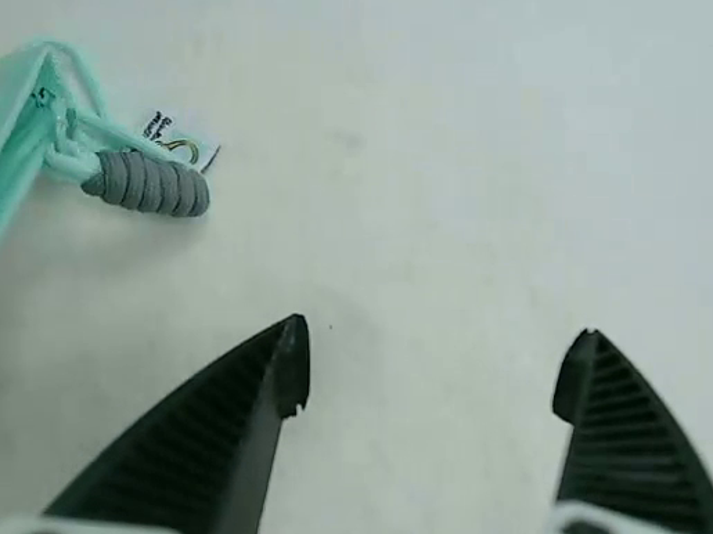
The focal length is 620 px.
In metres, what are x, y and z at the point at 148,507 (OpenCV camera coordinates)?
(-0.029, 0.033, 0.088)

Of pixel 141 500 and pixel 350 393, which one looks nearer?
pixel 141 500

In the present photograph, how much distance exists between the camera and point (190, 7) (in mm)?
267

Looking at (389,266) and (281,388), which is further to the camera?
(389,266)

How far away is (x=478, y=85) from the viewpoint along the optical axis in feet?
0.85

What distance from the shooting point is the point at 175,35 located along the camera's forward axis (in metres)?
0.26

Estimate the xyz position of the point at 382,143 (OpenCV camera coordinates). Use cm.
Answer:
(1.0, -4.9, 24.8)

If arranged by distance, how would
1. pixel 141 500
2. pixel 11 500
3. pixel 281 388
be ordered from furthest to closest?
pixel 11 500, pixel 281 388, pixel 141 500

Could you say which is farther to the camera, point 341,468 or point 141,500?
point 341,468

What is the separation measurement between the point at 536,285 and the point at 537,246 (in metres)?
0.02

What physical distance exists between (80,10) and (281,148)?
111 mm

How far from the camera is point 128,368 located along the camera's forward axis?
0.706ft

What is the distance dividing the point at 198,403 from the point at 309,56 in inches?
7.42

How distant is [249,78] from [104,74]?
0.194ft

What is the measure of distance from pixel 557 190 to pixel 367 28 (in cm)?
10.5

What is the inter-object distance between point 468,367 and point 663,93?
0.14 m

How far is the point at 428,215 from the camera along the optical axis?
23.7 centimetres

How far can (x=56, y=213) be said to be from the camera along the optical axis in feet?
0.77

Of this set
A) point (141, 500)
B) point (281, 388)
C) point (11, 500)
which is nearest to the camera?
point (141, 500)

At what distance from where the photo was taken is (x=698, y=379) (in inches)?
8.47

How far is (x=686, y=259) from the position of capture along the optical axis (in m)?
0.23

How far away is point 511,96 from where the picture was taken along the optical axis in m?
0.26

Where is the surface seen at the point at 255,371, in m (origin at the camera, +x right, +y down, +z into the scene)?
(-0.019, 0.020, 0.118)
